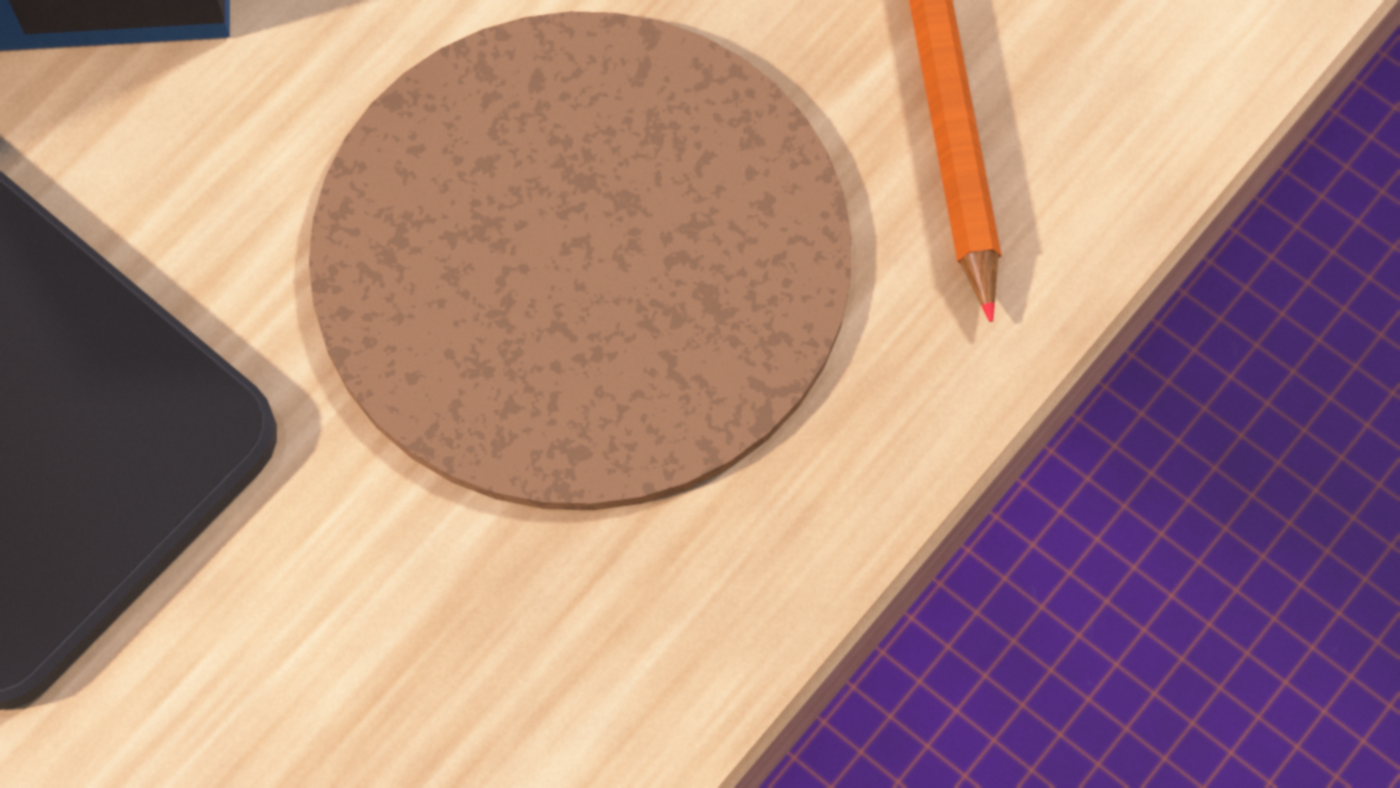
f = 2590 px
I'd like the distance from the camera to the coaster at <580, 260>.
19.7 inches
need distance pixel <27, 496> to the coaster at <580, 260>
4.4 inches
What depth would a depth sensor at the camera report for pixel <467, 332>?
19.4 inches
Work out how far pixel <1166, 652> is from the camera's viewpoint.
53.2 inches
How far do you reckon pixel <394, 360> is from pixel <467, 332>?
0.6 inches
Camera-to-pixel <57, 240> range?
19.5 inches
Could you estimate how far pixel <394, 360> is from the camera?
19.3 inches
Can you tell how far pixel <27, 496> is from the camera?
18.8 inches
